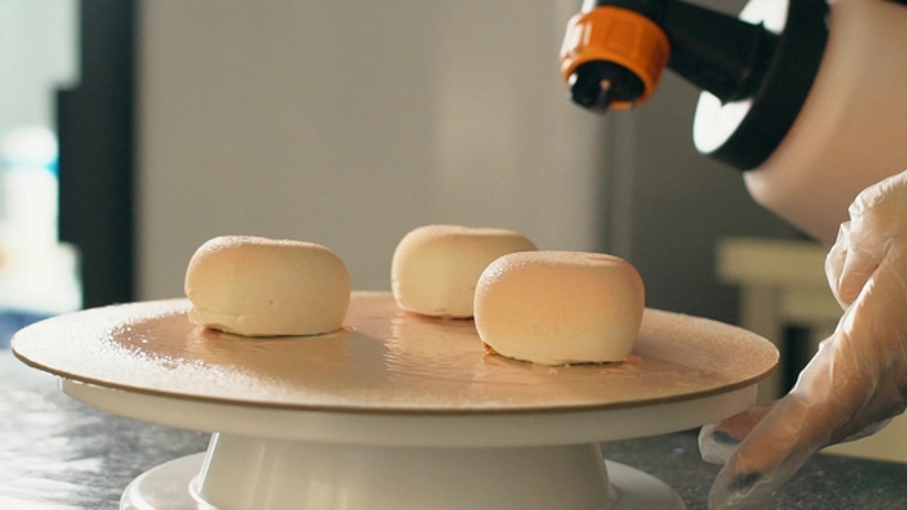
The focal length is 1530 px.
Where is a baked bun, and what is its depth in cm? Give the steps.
Pixel: (560, 307)
Opposite edges: (475, 306), (643, 307)
Size in pixels = √((643 − 475)² + (307 − 306)²) = 168 px
True size ≈ 6.5 cm
Distance from the camera = focal length × true size ÷ size in pixels = 1530 × 6.5 ÷ 168 = 59.2 cm
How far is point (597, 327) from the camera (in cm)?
58.3
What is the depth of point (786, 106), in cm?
68.3
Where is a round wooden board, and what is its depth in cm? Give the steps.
Pixel: (382, 360)
Opposite edges: (13, 347), (769, 372)
Size in pixels = √((769 − 13)² + (372 − 347)²) = 756 px
True size ≈ 28.2 cm
Distance from the camera = focal length × true size ÷ size in pixels = 1530 × 28.2 ÷ 756 = 57.1 cm
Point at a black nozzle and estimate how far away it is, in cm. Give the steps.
Pixel: (604, 85)
Opposite edges: (571, 85), (644, 86)
Size in pixels = √((644 − 571)² + (86 − 85)²) = 73 px
True size ≈ 3.3 cm
Distance from the camera = focal length × true size ÷ size in pixels = 1530 × 3.3 ÷ 73 = 69.2 cm
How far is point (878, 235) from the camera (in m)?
0.57
